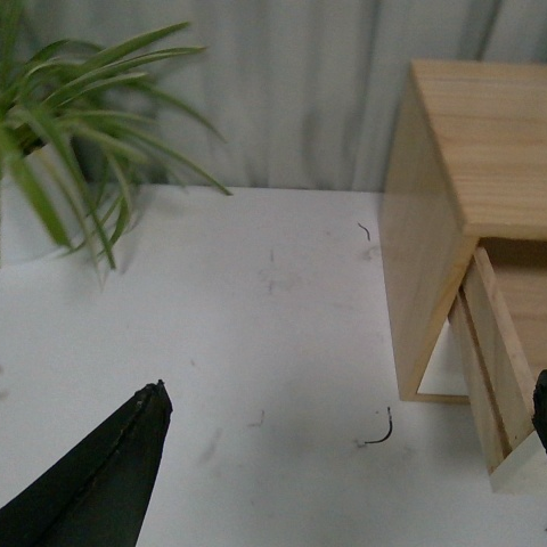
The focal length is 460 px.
### Exercise: find the lateral displacement from the fingertips to the potted plant at (x=9, y=122). Use metres. Tell me briefly.
0.265 m left, more or less.

### how far in front of the tool tip is the potted plant at (x=9, y=122), along the approach
Use metres. Tell me briefly.
About 0.341 m along the axis.

